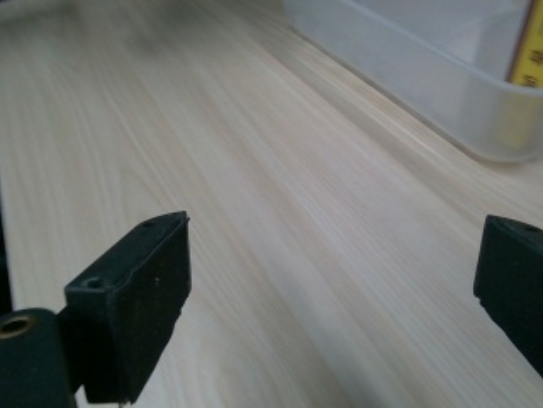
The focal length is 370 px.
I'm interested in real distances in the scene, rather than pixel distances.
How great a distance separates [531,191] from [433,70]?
0.241 ft

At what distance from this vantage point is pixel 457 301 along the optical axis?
141mm

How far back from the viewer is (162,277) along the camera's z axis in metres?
0.081

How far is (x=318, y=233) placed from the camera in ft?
0.565

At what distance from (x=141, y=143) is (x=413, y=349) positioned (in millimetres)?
191

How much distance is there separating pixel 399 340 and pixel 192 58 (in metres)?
0.249

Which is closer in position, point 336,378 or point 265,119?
point 336,378

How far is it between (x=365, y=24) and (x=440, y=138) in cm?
7.3

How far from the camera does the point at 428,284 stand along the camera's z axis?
0.148 metres

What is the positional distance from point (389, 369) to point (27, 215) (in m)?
0.205

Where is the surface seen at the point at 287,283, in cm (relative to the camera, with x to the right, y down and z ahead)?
(0.7, 3.4, 16.0)

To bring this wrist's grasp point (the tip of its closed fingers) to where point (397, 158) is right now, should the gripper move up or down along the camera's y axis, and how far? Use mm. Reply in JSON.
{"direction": "up", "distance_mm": 30}

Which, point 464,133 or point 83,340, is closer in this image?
point 83,340

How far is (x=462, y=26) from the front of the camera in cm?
25.0

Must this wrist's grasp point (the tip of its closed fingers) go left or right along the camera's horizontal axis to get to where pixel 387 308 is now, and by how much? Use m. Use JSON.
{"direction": "right", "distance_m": 0.030}

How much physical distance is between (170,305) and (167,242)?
1.5 centimetres

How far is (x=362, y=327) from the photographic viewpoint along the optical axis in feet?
0.468

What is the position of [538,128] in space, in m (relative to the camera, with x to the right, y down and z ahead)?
(0.113, -0.032, 0.147)

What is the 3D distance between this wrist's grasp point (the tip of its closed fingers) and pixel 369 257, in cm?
5.8

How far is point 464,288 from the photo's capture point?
14.4 cm

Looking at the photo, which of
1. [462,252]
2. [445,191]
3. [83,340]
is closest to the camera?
[83,340]

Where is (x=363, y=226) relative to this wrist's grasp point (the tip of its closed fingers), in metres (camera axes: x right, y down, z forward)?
(0.027, 0.004, 0.059)

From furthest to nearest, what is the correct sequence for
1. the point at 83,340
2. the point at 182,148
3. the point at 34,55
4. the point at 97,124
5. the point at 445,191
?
1. the point at 34,55
2. the point at 97,124
3. the point at 182,148
4. the point at 445,191
5. the point at 83,340

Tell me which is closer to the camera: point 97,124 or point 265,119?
point 265,119

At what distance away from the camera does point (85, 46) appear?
331 millimetres

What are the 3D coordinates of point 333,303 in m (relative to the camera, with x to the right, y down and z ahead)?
(0.026, 0.041, 0.151)

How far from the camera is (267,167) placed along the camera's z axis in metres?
0.204
